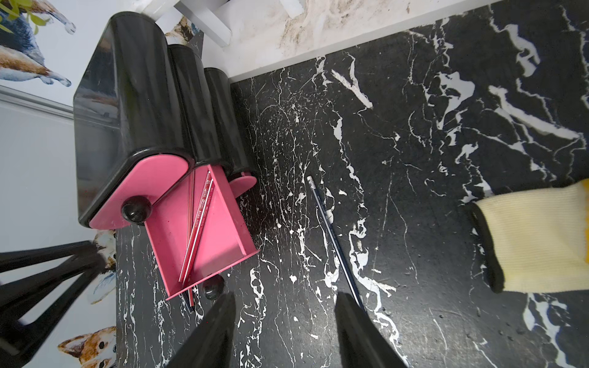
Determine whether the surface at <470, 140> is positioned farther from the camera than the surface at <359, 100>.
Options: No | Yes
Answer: No
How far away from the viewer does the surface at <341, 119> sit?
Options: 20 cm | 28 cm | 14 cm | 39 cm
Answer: 28 cm
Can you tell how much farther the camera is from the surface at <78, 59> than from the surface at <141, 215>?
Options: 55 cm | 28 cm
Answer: 28 cm
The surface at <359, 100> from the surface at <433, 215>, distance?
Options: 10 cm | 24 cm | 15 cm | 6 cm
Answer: 15 cm
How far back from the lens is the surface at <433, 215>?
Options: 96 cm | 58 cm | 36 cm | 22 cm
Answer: 22 cm
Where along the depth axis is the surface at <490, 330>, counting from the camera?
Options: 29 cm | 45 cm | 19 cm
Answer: 19 cm
